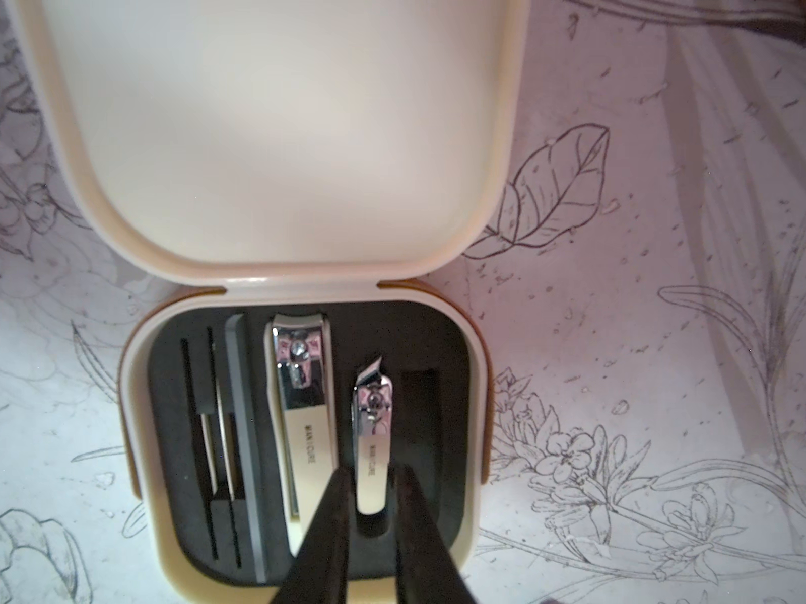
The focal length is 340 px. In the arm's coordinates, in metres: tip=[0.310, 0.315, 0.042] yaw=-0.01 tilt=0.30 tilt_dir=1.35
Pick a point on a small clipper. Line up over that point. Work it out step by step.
Small clipper: pixel (375, 386)
Going straight down, the gripper lands at: (371, 455)
Error right in the picture ≈ 0.001 m
Error up in the picture ≈ 0.022 m
Picture right, in the arm's axes = (cos(yaw), sin(yaw)) = (cos(-0.01), sin(-0.01)) = (1.000, -0.010)
Picture up, in the arm's axes = (-sin(yaw), cos(yaw)) = (0.010, 1.000)
Move = error right * picture right + error up * picture up = 0.001 * (1.000, -0.010) + 0.022 * (0.010, 1.000) = (0.001, 0.022) m
Goal = tip + move = (0.310, 0.315) + (0.001, 0.022) = (0.311, 0.337) m
Distance to move = sqrt(0.001^2 + 0.022^2) = 0.022 m
Already lined up (within 0.02 m)? 0.022 >= 0.02, so no
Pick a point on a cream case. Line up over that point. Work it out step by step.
Cream case: pixel (284, 143)
Going straight down, the gripper lands at: (371, 455)
Error right in the picture ≈ -0.023 m
Error up in the picture ≈ 0.086 m
Picture right, in the arm's axes = (cos(yaw), sin(yaw)) = (cos(-0.01), sin(-0.01)) = (1.000, -0.010)
Picture up, in the arm's axes = (-sin(yaw), cos(yaw)) = (0.010, 1.000)
Move = error right * picture right + error up * picture up = -0.023 * (1.000, -0.010) + 0.086 * (0.010, 1.000) = (-0.022, 0.086) m
Goal = tip + move = (0.310, 0.315) + (-0.022, 0.086) = (0.288, 0.401) m
Distance to move = sqrt((-0.022)^2 + 0.086^2) = 0.089 m
Already lined up (within 0.02 m)? 0.089 >= 0.02, so no
